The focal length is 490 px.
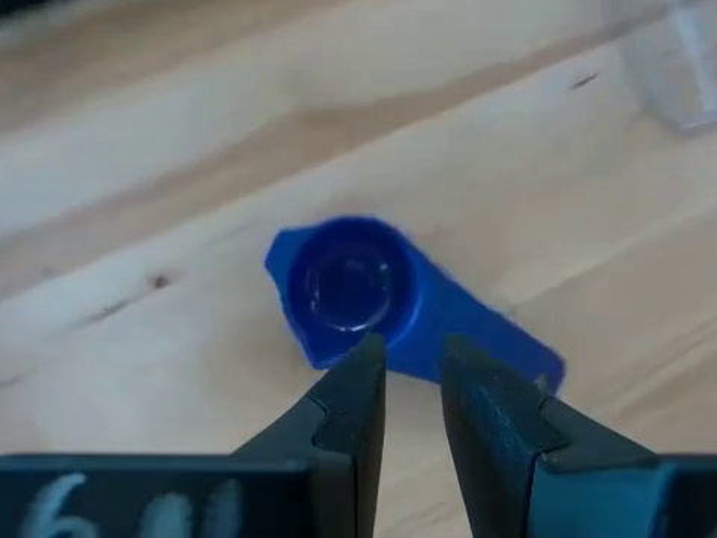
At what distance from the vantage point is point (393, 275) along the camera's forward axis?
190mm

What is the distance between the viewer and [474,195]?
20.7 centimetres

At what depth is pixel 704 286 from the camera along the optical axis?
218 mm

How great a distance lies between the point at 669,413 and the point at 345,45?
0.218m

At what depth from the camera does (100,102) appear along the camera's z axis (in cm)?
19.3

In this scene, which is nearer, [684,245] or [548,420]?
[548,420]

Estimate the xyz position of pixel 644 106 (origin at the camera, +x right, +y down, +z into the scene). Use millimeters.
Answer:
(130, -74, 215)

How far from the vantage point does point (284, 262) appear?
0.578 ft

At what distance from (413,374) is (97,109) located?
0.528ft

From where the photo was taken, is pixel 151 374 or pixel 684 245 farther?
pixel 684 245

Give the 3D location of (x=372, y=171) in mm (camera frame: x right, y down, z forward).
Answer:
(6, -41, 203)

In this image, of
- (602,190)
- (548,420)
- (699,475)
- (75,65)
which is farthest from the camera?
(602,190)

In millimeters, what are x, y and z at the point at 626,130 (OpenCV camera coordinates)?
(121, -62, 214)

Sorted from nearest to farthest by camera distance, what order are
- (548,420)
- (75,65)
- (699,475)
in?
1. (699,475)
2. (548,420)
3. (75,65)

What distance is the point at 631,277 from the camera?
21.4 centimetres

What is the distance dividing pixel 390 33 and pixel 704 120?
0.150 metres

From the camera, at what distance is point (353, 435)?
6.2 centimetres

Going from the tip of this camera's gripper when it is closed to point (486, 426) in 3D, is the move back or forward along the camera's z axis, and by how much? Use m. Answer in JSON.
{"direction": "back", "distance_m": 0.034}

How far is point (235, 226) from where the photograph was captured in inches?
7.78

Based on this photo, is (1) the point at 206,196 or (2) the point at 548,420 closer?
(2) the point at 548,420

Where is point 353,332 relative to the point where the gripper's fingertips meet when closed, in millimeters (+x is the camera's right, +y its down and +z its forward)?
(-15, 5, 82)

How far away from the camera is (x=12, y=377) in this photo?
190 millimetres

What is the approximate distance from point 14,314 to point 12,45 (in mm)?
104

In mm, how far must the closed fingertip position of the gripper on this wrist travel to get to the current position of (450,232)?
107

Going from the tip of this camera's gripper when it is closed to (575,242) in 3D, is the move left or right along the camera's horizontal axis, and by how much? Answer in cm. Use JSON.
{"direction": "right", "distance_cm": 8.3}

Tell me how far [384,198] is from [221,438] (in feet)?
0.390

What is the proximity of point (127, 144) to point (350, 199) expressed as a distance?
91 mm
